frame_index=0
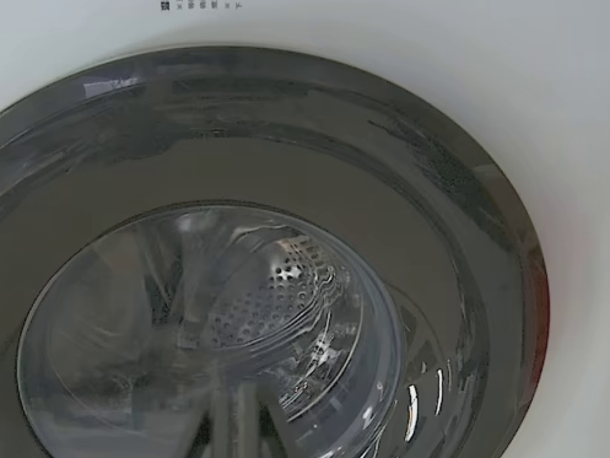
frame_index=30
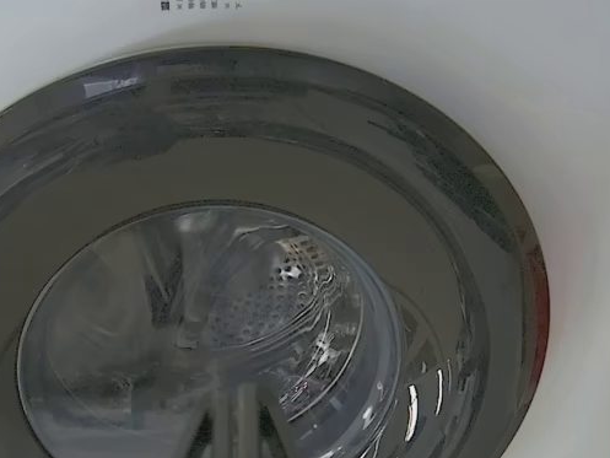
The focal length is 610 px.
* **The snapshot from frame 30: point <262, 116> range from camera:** 35 cm
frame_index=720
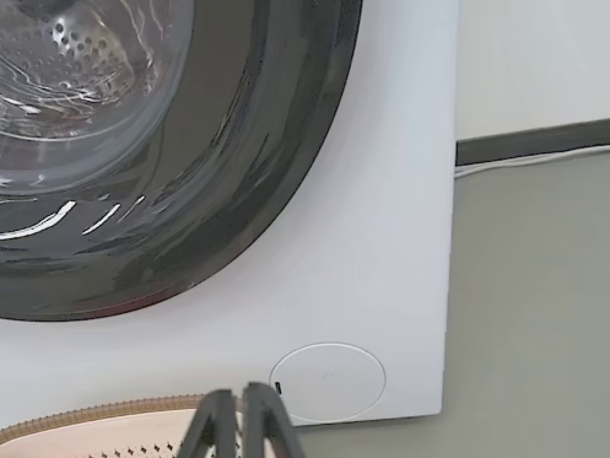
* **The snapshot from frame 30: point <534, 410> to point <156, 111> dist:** 41 cm
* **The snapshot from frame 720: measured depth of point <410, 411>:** 58 cm
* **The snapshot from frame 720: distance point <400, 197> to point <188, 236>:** 16 cm
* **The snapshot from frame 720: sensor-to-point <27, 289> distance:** 45 cm
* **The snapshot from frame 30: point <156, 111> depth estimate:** 33 cm
